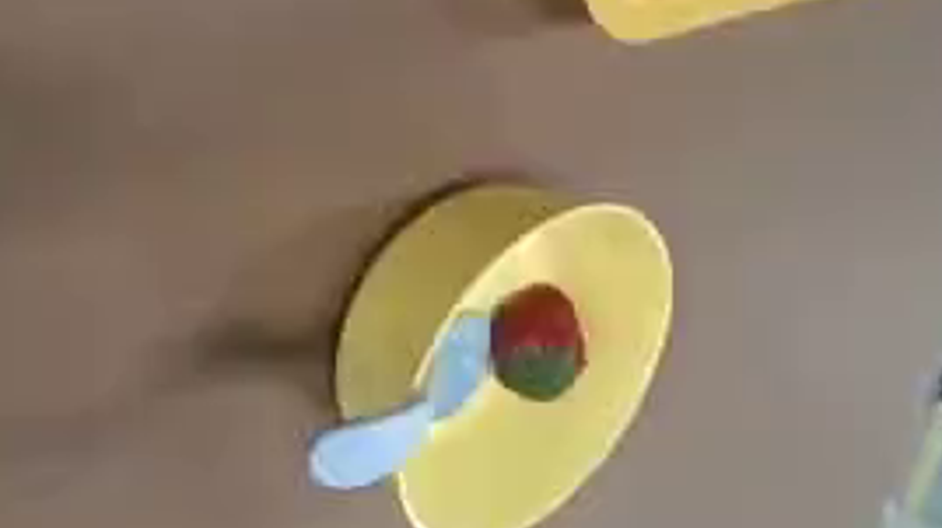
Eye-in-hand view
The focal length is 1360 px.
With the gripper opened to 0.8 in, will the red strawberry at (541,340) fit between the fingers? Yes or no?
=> No
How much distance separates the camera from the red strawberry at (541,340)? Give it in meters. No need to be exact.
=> The red strawberry at (541,340) sits about 0.44 m away.
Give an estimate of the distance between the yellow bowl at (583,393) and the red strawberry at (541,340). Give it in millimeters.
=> That's roughly 30 mm.
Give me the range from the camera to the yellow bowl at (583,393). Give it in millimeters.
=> It's roughly 458 mm from the lens.
